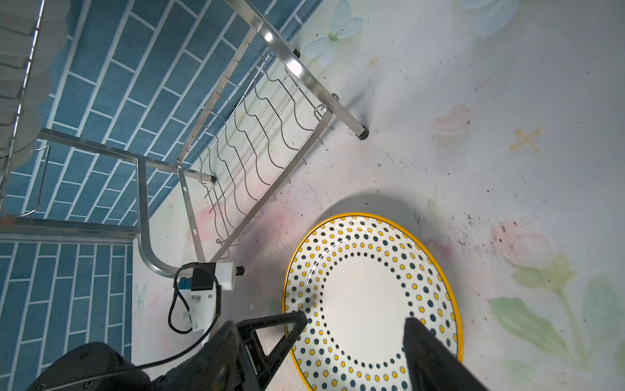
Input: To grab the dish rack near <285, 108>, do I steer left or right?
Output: left
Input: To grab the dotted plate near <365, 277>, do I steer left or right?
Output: right
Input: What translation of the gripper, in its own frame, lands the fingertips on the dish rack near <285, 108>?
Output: left: 0.062 m, up: 0.051 m, forward: 0.390 m
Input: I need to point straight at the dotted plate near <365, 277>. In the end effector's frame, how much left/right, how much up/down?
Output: right: 0.060 m, down: 0.111 m
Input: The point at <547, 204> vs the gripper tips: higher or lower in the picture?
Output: higher
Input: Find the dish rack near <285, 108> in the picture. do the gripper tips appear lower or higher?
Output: lower
